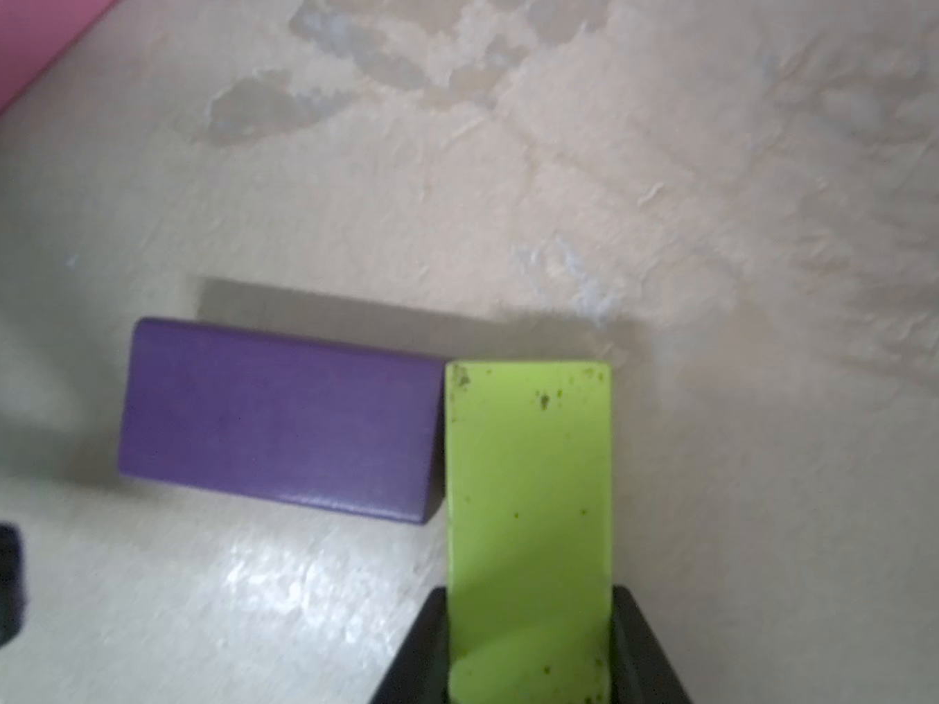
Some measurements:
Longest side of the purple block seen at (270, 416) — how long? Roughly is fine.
6 centimeters.

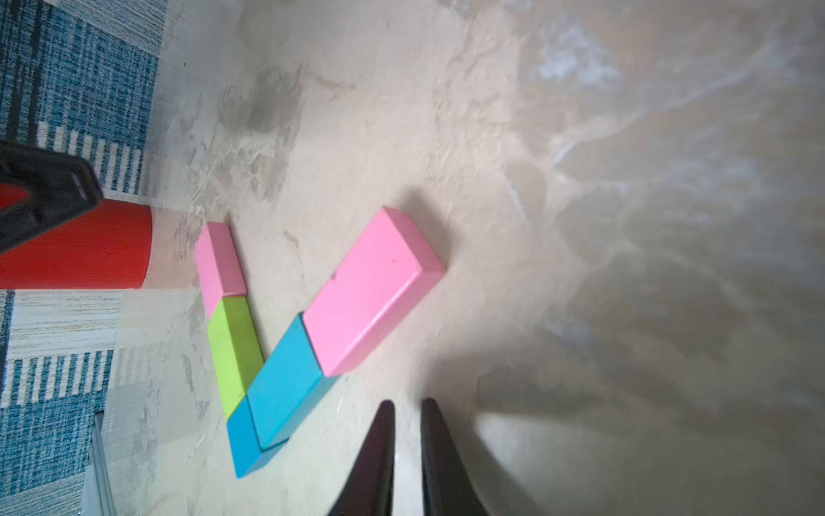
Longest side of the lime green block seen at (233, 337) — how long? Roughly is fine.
6 centimeters.

